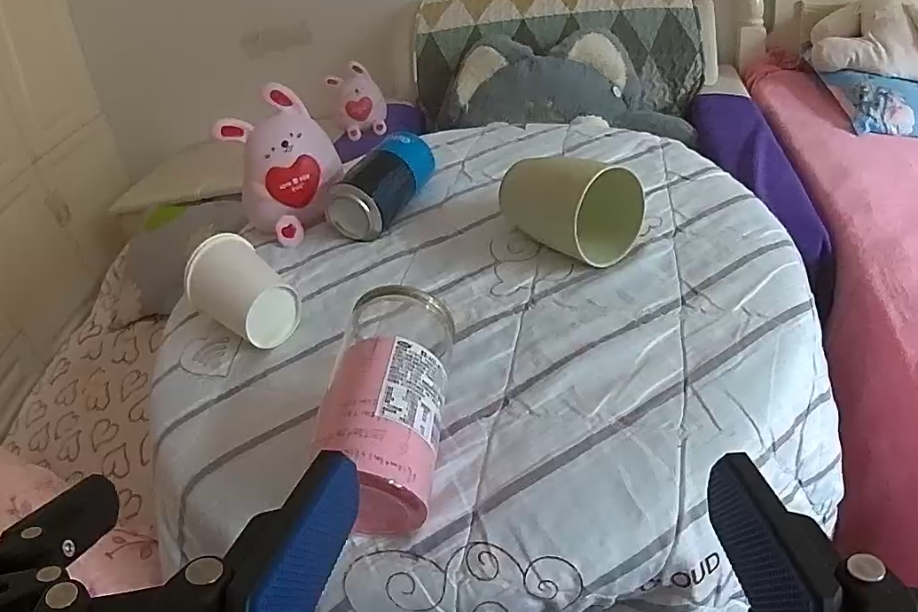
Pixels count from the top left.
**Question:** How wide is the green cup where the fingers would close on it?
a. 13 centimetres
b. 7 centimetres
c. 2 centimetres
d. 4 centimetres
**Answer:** b

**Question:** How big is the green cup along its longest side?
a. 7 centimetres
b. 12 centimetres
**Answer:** b

